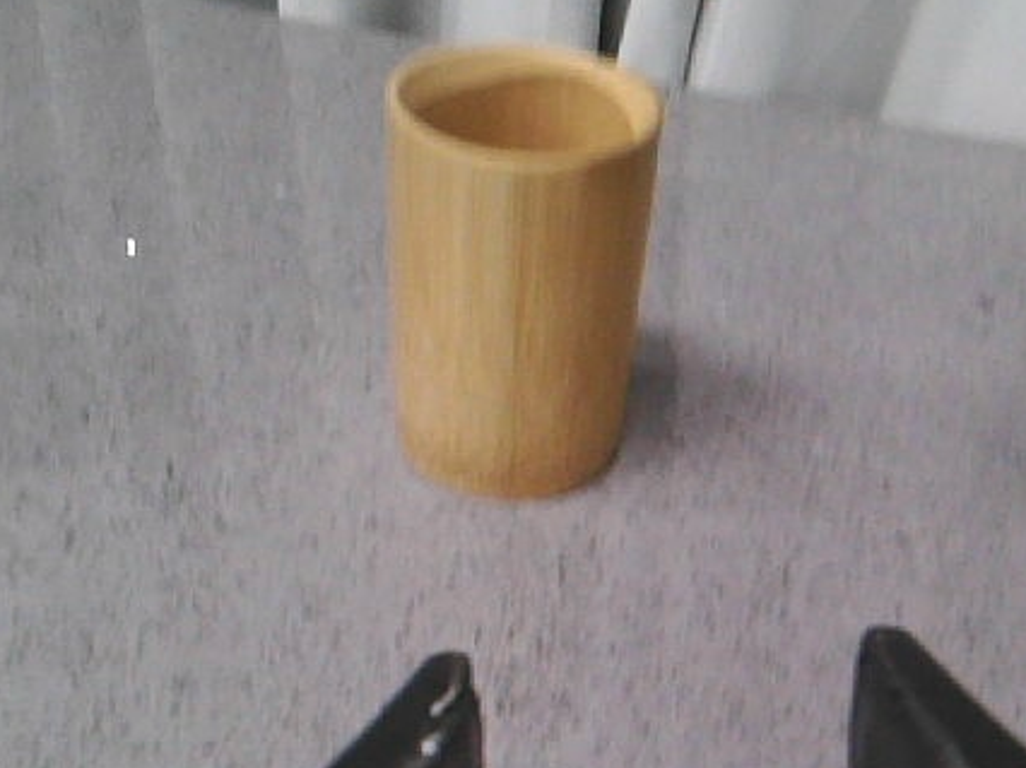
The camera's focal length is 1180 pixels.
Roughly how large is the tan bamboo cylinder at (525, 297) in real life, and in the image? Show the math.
Physical span ≈ 14.5 cm
Endpoints: (525, 46), (525, 497)
Span in the image = 497 − 46 = 451 px
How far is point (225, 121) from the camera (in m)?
0.577
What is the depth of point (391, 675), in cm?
33.2
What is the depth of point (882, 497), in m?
0.420
